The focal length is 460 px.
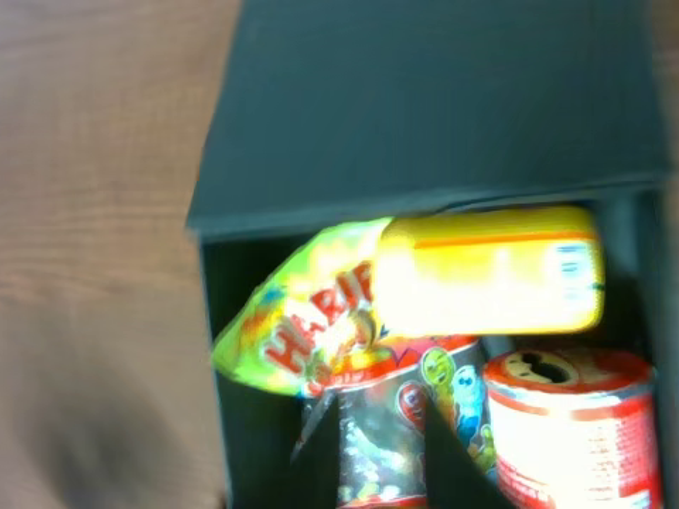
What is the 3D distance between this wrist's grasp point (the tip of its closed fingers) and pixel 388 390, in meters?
0.134

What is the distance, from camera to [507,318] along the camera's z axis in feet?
0.533

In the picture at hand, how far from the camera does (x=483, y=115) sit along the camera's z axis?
0.169 meters

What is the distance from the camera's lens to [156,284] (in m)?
0.339

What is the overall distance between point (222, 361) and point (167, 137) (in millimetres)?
178

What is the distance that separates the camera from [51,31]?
363 millimetres

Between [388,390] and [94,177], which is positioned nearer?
[388,390]

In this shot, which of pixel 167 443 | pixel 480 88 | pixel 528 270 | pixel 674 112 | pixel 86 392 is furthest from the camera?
pixel 86 392

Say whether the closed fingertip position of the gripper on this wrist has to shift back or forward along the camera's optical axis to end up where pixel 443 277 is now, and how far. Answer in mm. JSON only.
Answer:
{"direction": "forward", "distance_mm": 75}

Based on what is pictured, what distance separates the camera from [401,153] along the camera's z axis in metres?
0.179

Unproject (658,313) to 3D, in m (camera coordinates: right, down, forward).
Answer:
(0.150, 0.028, 0.203)

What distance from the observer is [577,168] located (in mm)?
146

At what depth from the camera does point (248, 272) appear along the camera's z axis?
0.235 meters

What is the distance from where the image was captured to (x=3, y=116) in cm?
39.6

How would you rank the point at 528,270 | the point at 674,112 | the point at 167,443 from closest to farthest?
the point at 528,270, the point at 674,112, the point at 167,443

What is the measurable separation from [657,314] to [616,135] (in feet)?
0.347

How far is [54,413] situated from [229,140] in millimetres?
315

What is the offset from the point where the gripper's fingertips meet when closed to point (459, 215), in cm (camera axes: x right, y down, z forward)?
(3.9, -4.9, 7.9)

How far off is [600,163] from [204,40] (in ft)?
0.851

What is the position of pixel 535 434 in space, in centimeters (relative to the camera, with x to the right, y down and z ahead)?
(7.4, 6.8, 16.8)

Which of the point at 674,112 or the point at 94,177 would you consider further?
the point at 94,177

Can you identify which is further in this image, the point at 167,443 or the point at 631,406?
the point at 167,443

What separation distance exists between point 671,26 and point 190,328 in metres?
0.327

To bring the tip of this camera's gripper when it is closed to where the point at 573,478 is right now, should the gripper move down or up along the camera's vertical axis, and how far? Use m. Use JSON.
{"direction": "down", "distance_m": 0.048}

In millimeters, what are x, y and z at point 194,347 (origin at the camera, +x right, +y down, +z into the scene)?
(-100, 65, 329)

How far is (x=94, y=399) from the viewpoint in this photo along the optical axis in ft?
1.242

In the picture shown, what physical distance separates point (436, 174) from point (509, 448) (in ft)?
0.371
